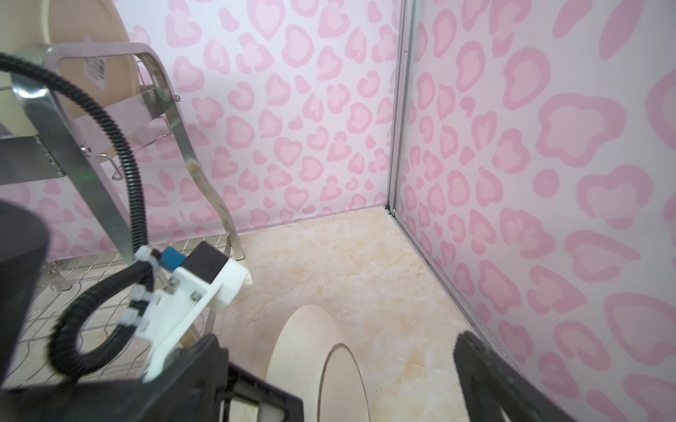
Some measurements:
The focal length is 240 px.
- Is the dish rack seen at (x=67, y=148) leftward or rightward of the gripper?
= left
- Need the vertical delta between the gripper's pointing axis and the dish rack seen at (x=67, y=148) in tool coordinates. Measure in m. Just the number. Positive means up.
= 0.050
- Forward gap along the approach axis between gripper tips and the dish rack seen at (x=67, y=148), in m? Just the number.
= 0.107
